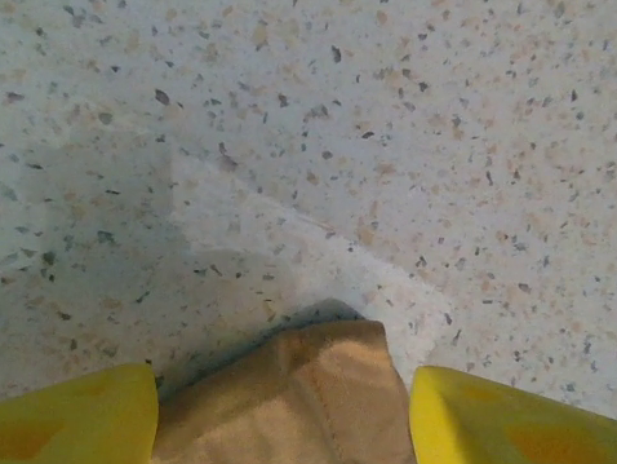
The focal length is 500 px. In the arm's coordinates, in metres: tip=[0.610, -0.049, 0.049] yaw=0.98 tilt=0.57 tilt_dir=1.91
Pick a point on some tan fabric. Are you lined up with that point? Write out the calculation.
Tan fabric: at (294, 432)
Where the gripper would land: (242, 348)
Error right in the image: about 0.012 m
Error up in the image: about -0.020 m
Image right, in the arm's axes = (cos(yaw), sin(yaw)) = (cos(0.98), sin(0.98)) = (0.557, 0.830)
Image up, in the arm's axes = (-sin(yaw), cos(yaw)) = (-0.830, 0.557)
Move = error right * image right + error up * image up = 0.012 * (0.557, 0.830) + (-0.020) * (-0.830, 0.557) = (0.023, -0.001) m
Target = tip + move = (0.610, -0.049) + (0.023, -0.001) = (0.633, -0.050) m
Length of the move = sqrt(0.023^2 + (-0.001)^2) = 0.023 m
Lined up (within 0.02 m)? 0.023 >= 0.02, so no
